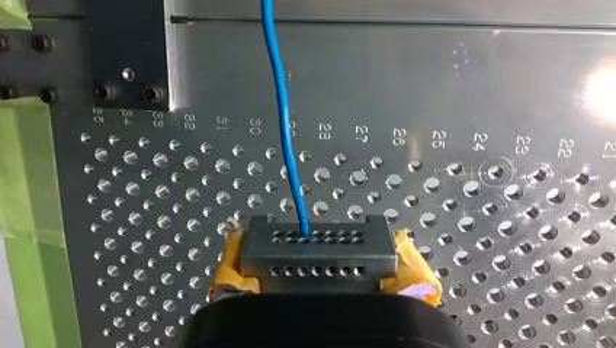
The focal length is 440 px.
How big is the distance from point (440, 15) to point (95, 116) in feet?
0.67

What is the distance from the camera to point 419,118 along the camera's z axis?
0.23 meters

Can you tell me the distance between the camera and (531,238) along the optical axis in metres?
0.23

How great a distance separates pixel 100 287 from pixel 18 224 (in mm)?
72

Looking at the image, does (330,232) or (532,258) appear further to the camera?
(532,258)

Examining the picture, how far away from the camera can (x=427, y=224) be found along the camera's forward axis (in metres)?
0.24

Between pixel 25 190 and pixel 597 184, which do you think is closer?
pixel 597 184

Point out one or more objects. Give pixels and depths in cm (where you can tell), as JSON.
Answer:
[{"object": "desk", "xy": [507, 80], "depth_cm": 21.2}, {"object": "blue cable", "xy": [281, 109]}]

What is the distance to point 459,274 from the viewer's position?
24.5cm

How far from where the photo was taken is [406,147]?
9.11 inches

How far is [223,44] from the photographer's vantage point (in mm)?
237

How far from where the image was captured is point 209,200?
0.27m

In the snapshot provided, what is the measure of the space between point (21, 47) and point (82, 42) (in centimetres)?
4.3

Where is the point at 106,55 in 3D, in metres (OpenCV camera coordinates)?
(-0.115, -0.074, 0.250)

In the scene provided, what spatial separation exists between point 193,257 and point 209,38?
0.442ft

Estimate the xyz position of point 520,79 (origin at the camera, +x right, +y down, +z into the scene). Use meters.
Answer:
(0.101, -0.052, 0.211)

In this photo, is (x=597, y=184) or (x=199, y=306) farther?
(x=199, y=306)

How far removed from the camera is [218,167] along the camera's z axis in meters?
0.26
